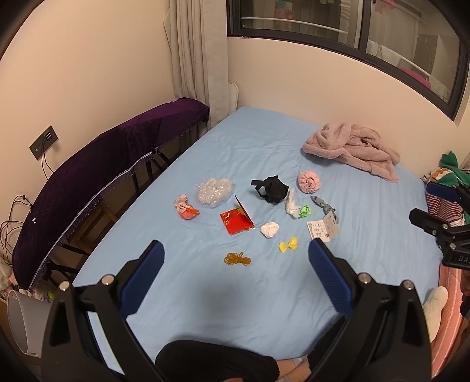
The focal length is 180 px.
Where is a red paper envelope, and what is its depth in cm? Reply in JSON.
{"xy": [237, 220], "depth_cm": 59.5}
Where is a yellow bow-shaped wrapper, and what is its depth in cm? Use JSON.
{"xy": [293, 243], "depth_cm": 53.5}
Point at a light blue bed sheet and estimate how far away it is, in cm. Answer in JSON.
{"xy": [270, 306], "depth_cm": 42.3}
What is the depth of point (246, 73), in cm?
97.2
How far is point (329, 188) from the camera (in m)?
0.674
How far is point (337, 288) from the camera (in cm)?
7.3
